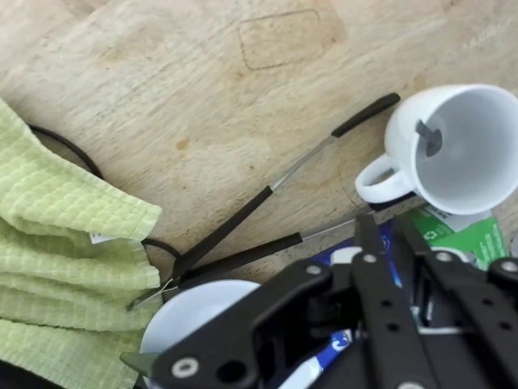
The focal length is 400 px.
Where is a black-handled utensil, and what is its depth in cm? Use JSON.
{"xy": [186, 261], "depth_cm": 36.9}
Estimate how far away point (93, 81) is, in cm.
33.6
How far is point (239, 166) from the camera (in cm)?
37.5
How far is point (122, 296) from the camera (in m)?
0.38
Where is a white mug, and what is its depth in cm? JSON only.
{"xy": [455, 160], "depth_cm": 36.3}
